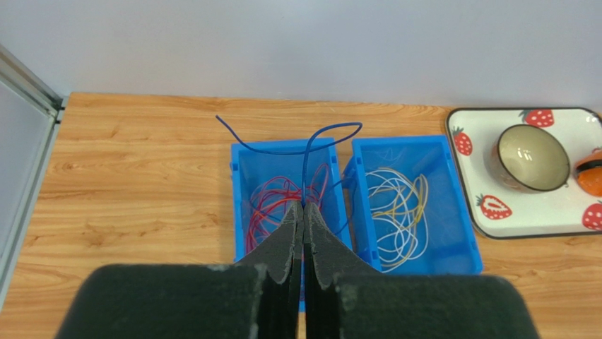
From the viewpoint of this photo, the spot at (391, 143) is 18.3 inches away.
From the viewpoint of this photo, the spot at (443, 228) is 18.8 inches away.
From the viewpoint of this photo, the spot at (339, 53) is 19.3 inches away.
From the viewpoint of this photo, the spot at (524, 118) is 24.9 inches away.
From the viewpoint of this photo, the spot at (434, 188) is 19.5 inches away.
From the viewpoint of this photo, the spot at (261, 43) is 18.4 inches away.
